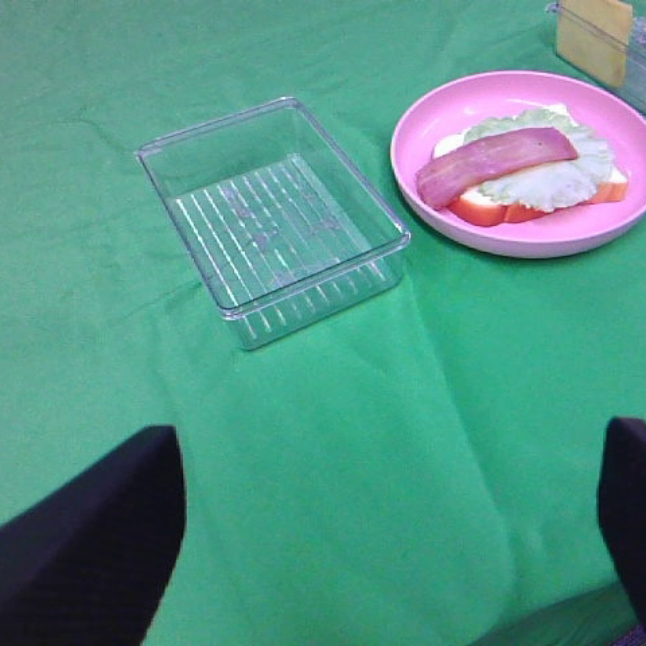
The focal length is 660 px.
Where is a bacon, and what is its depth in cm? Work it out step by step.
Pixel: (489, 158)
Edges: (417, 188), (565, 134)
Apparent span = √((565 − 417)² + (188 − 134)²) = 158 px
Physical span ≈ 12.4 cm
Distance = focal length × physical span / apparent span = 660 × 12.4 / 158 = 51.8 cm
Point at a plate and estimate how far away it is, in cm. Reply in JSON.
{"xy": [459, 104], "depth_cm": 58.2}
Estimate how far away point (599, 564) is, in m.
0.348
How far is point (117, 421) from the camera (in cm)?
40.5
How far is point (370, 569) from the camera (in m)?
0.346
